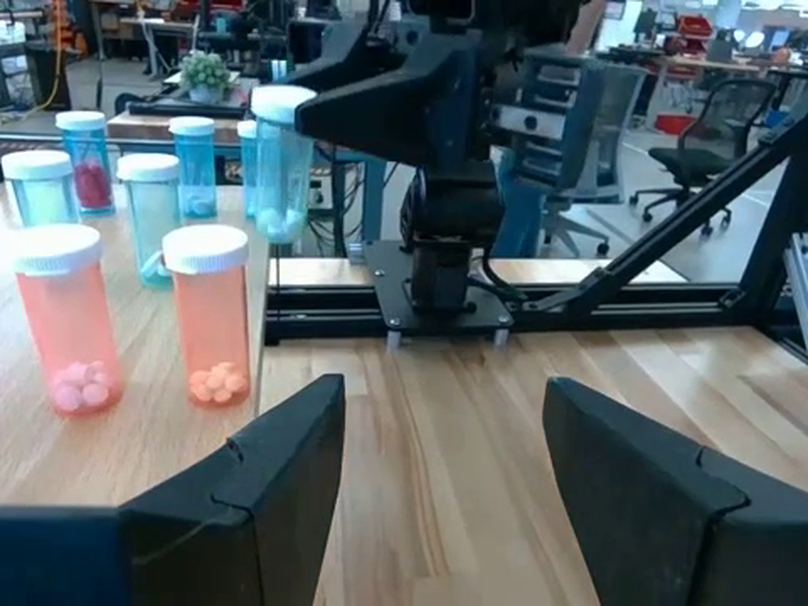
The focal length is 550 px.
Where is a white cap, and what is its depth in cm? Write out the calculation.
Location: (206, 249)
Edges: (164, 249), (248, 249)
Apparent size = 248 − 164 = 84 px
Real size ≈ 2.5 cm
Distance from the camera = focal length × real size ÷ apparent size = 550 × 2.5 ÷ 84 = 16.4 cm
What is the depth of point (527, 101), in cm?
26.0
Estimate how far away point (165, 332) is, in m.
0.236
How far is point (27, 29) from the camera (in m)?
4.543
